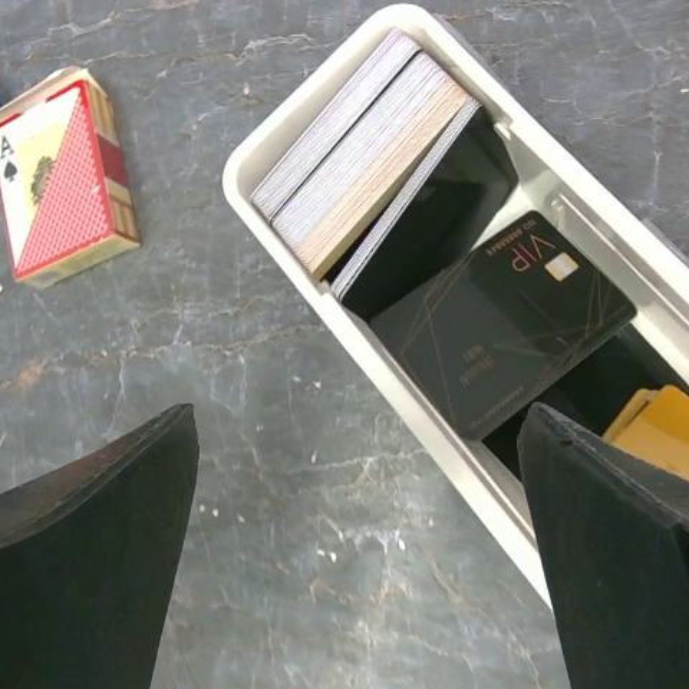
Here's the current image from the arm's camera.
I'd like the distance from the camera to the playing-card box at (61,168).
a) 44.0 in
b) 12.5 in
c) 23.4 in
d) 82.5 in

b

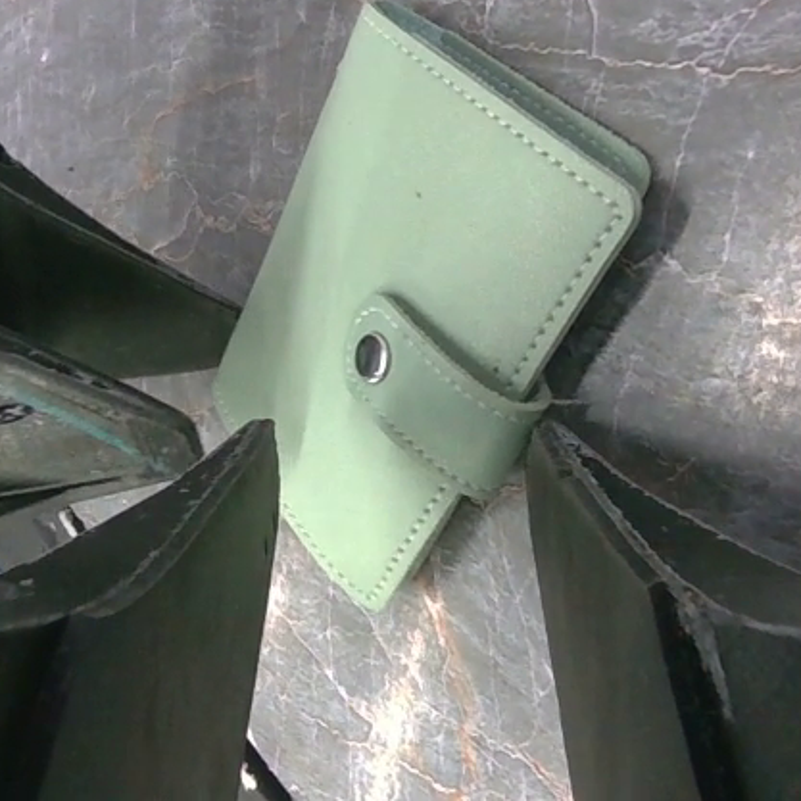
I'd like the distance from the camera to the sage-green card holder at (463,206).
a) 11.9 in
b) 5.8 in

b

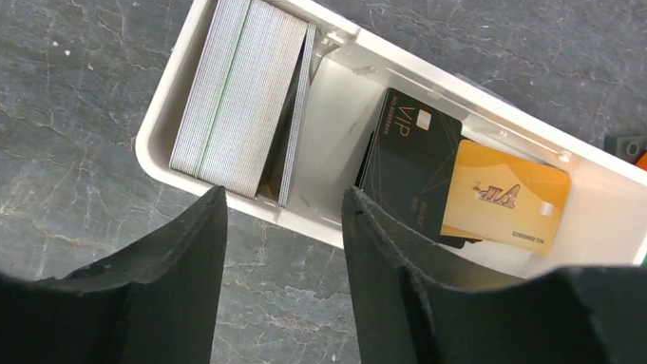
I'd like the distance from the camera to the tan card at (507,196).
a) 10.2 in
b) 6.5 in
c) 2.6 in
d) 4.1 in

a

